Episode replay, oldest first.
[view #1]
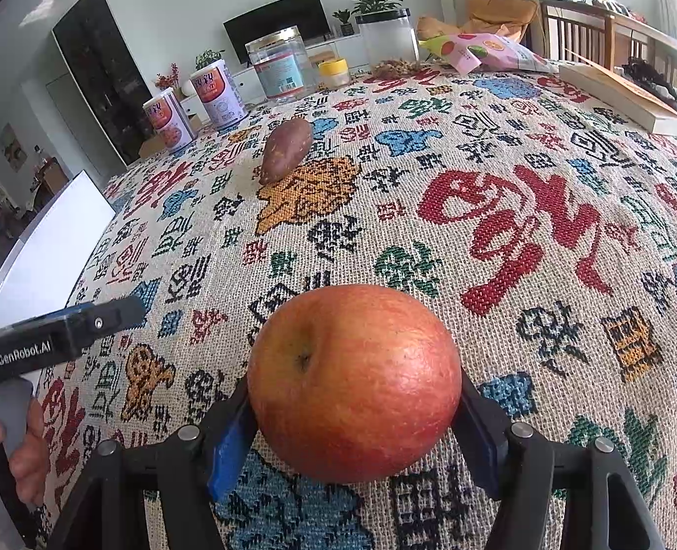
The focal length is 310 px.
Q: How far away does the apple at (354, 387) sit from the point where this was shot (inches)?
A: 2.8 inches
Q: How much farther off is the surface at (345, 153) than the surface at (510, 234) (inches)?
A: 4.2 inches
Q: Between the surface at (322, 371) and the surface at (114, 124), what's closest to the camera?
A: the surface at (322, 371)
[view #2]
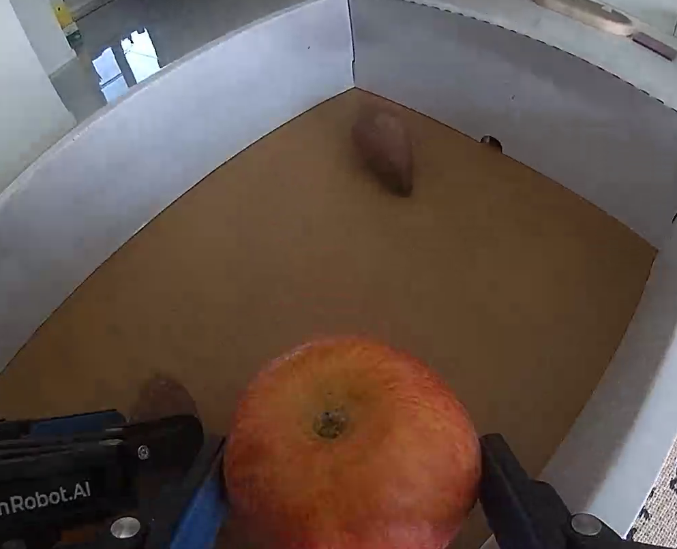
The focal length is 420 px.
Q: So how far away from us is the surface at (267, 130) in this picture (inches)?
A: 12.8 inches
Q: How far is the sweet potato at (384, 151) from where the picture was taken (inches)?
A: 10.5 inches
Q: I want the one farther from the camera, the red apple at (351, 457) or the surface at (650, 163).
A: the surface at (650, 163)
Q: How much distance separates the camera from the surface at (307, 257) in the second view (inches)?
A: 9.8 inches
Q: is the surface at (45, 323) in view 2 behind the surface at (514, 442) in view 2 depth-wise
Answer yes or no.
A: yes
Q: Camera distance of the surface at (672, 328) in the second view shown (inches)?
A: 4.0 inches
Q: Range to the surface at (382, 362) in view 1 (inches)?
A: 2.9 inches
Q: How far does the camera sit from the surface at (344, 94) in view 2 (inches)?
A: 13.8 inches
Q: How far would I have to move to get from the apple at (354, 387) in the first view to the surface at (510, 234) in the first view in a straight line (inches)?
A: 5.3 inches
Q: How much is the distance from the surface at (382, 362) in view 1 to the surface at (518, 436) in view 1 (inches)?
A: 1.7 inches
